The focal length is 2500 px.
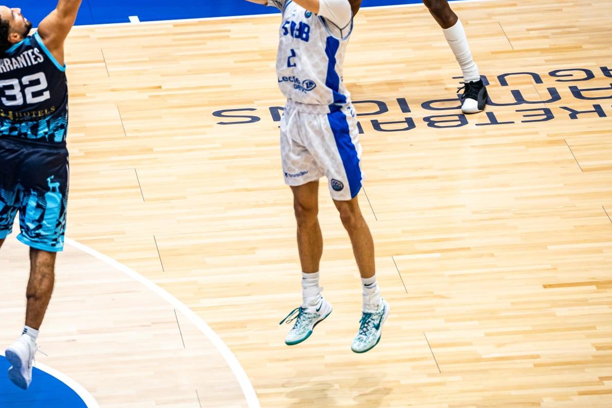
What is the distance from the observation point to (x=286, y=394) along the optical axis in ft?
37.0

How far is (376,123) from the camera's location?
54.8 feet

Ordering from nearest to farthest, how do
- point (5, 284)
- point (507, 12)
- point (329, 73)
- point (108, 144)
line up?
point (329, 73)
point (5, 284)
point (108, 144)
point (507, 12)

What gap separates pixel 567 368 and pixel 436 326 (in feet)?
3.00

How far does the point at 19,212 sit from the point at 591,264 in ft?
11.5

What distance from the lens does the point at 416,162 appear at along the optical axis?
15567mm

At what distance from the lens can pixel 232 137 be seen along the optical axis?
53.6 feet

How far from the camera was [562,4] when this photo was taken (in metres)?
20.6

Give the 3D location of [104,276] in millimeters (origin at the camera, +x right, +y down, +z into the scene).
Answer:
(-1075, 388, 13314)

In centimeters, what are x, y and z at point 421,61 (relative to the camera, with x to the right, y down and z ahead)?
(86, -106, 1867)

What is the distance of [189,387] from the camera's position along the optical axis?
11.4 metres

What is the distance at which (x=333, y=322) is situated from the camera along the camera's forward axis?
12.4 meters

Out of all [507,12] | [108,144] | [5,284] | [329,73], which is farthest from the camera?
[507,12]

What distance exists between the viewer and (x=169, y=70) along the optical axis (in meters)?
18.5

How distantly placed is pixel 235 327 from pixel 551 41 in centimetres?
738

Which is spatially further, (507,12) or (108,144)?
(507,12)

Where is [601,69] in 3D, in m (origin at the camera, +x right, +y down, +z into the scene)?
(2.13, -0.97, 18.07)

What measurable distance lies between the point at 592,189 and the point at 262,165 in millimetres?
2154

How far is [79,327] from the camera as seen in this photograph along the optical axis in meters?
12.4

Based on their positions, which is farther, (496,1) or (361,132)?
(496,1)

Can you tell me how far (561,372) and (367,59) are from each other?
764cm

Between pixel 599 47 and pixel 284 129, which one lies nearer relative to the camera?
pixel 284 129

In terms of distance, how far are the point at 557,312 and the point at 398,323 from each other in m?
0.79
